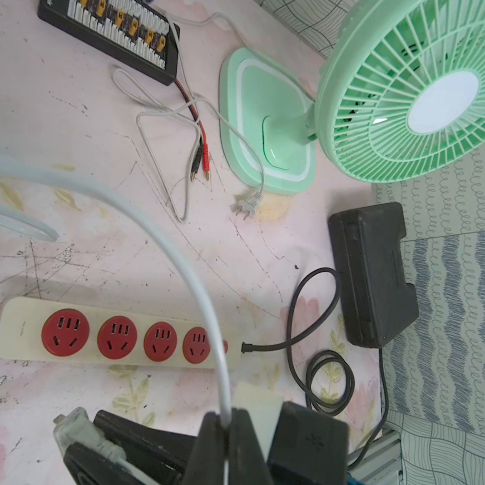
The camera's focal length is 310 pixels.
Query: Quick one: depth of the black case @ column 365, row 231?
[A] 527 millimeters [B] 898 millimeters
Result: A
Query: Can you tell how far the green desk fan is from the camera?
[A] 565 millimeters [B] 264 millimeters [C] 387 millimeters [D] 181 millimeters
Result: B
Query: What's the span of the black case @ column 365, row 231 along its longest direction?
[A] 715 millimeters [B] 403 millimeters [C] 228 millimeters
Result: C
